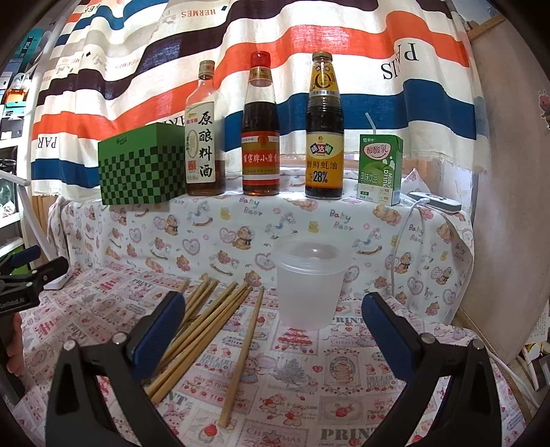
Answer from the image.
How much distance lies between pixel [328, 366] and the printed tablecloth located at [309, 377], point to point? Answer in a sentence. The straight-line distance between pixel [328, 366] and the printed tablecloth located at [309, 377] is 25 millimeters.
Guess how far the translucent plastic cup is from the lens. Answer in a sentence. The distance between the lens and the translucent plastic cup is 215 millimeters.
